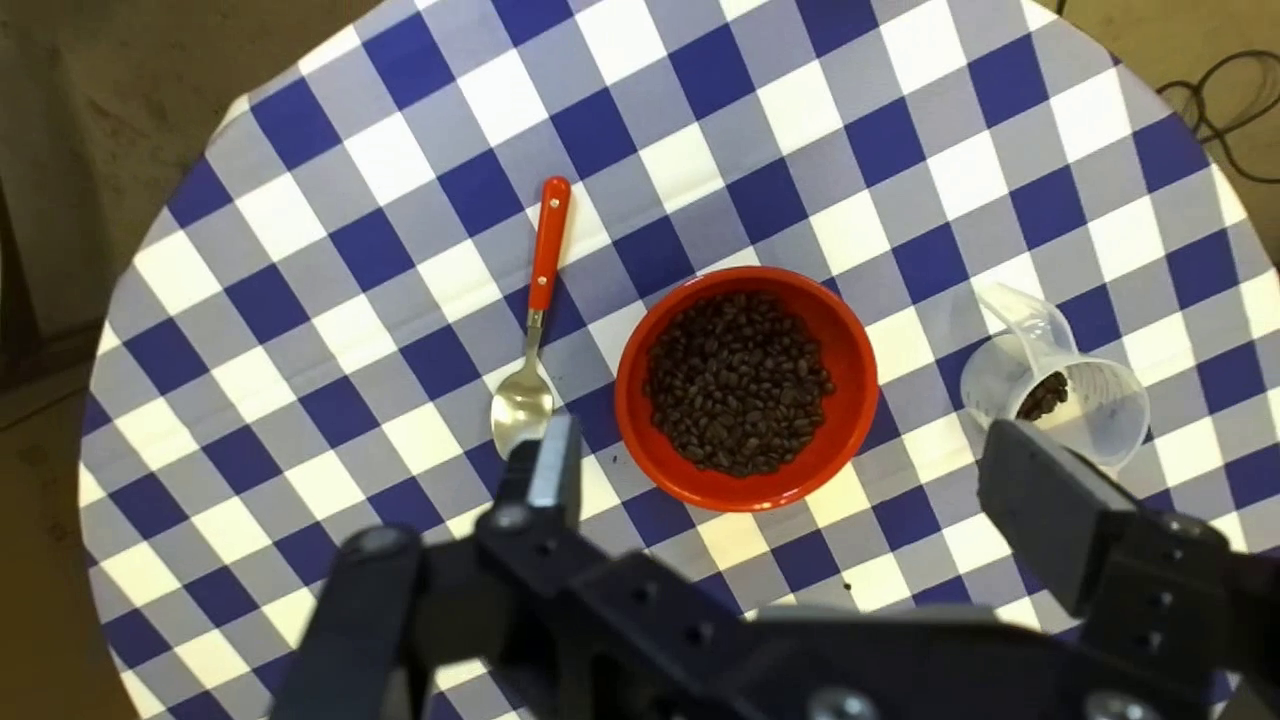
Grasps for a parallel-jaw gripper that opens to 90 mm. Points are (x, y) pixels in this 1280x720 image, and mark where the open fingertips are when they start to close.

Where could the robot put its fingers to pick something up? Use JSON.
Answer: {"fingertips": [[999, 335], [1049, 391]]}

